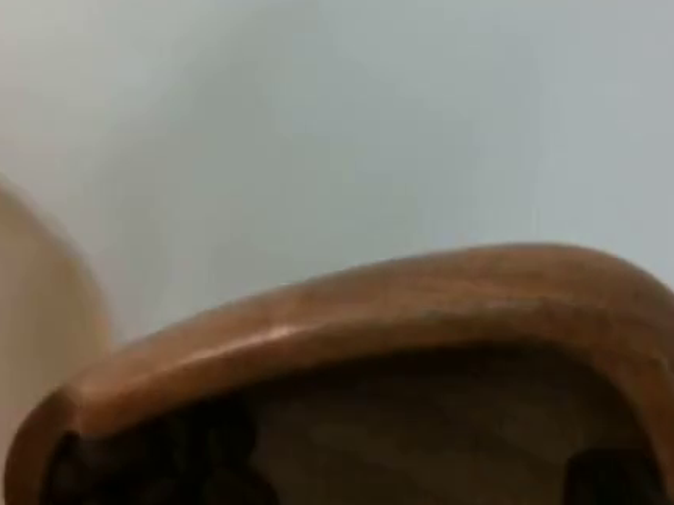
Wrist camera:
How far is the cup @ (443, 327) from where the picture was taken? Give it in centimeters. Answer in a sentence.
=> I'd say 11.3 centimetres.
Camera-to-point at (27, 197) range? Give it in centimeters. Tell me briefly.
=> 35.7 centimetres from the camera.
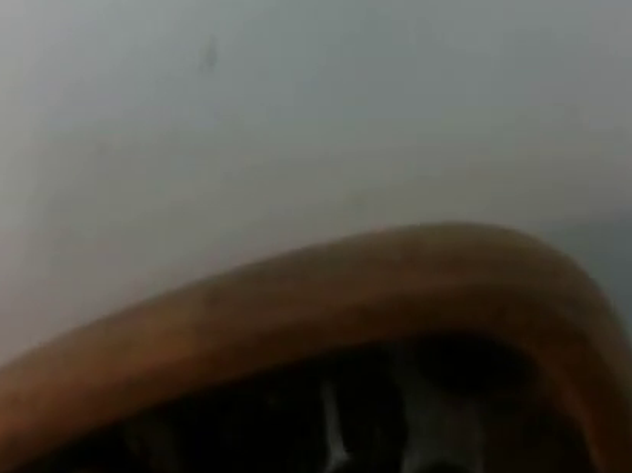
How far is the point at (148, 297) from where the picture was taken? Give it in centimeters. Answer in a sentence.
=> I'd say 12.2 centimetres.
Camera-to-point at (454, 185) range? Give it in centimeters. Tell me briefly.
=> 12.0 centimetres from the camera.
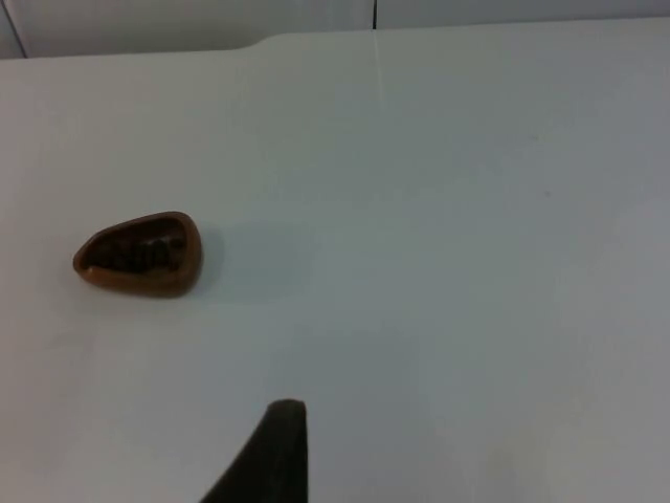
How far is the point at (618, 364) from where the picture was taken? Give it in centimeters. Answer in a sentence.
=> I'd say 43.9 centimetres.
Camera-to-cup @ (138, 255) range? Give it in centimeters. Tell me briefly.
=> 50.2 centimetres from the camera.
